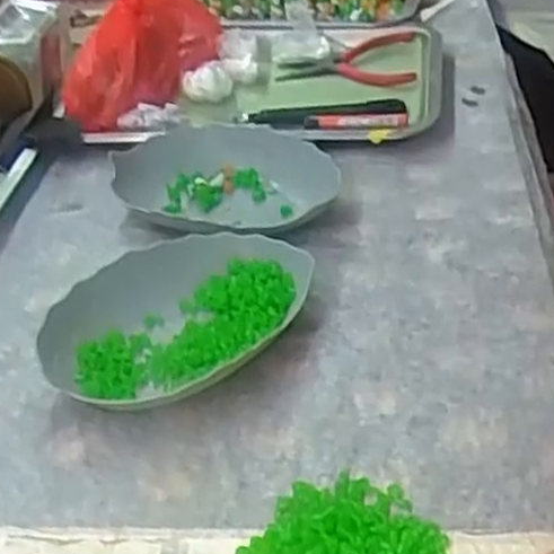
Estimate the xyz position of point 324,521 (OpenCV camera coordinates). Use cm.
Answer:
(2.2, 11.2, 39.5)

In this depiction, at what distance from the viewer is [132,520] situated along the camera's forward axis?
1.369 feet

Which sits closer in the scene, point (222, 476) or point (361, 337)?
point (222, 476)

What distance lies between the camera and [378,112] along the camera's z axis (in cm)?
69.3

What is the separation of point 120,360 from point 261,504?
12.8 cm

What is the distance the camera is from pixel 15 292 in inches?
22.31

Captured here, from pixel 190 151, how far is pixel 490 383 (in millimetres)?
290

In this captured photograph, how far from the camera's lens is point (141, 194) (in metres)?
0.628

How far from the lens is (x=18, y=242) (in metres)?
0.608

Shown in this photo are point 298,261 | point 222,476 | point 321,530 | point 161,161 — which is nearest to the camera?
point 321,530

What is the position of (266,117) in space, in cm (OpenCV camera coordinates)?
(-0.8, -12.5, 69.0)

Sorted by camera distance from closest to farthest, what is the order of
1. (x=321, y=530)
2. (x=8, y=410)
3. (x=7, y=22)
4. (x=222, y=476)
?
1. (x=321, y=530)
2. (x=222, y=476)
3. (x=8, y=410)
4. (x=7, y=22)

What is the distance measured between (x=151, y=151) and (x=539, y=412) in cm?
34.3

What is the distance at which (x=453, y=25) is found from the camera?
0.797 metres

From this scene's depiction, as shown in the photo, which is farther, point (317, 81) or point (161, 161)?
point (317, 81)

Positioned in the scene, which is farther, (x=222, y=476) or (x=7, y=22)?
(x=7, y=22)

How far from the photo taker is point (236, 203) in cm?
62.8

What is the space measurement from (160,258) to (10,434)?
0.465 ft

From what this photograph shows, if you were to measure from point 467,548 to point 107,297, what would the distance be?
0.252 meters

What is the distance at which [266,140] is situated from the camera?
655 millimetres

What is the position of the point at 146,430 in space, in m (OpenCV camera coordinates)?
(-0.070, 0.082, 0.463)

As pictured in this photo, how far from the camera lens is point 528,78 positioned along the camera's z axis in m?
1.122

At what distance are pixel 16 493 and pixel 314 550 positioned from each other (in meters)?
0.157
